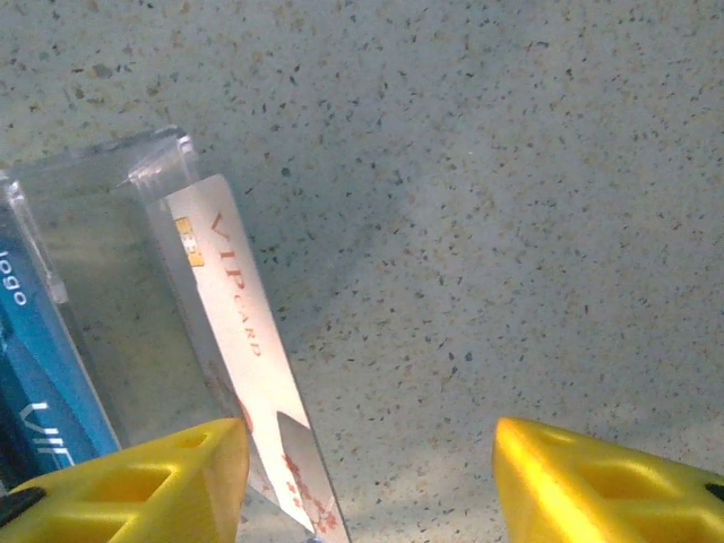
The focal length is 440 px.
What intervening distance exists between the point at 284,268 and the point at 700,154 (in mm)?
229

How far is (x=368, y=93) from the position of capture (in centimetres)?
16.5

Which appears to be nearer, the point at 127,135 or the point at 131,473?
the point at 131,473

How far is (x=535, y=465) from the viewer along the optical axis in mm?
72

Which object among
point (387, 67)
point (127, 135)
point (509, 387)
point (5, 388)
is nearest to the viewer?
point (5, 388)

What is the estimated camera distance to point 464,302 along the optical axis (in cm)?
19.1

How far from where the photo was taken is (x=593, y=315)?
22.0cm

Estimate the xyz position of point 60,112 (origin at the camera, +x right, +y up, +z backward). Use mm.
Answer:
(-91, 49, -132)

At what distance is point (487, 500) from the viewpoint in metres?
0.21

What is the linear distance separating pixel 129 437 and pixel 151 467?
9.5cm

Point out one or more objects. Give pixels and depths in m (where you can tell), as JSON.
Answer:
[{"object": "blue card", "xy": [40, 386], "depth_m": 0.099}, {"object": "white card", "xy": [243, 341]}]

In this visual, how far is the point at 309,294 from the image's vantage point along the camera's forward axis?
16.6cm

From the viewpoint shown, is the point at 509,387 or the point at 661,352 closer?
the point at 509,387

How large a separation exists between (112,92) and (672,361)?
0.964ft

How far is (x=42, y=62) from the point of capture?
12.9 centimetres

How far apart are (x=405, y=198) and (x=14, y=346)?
0.429ft

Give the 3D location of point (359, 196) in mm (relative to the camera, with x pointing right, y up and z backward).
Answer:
(-2, 30, -168)

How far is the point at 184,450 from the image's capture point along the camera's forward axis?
74mm
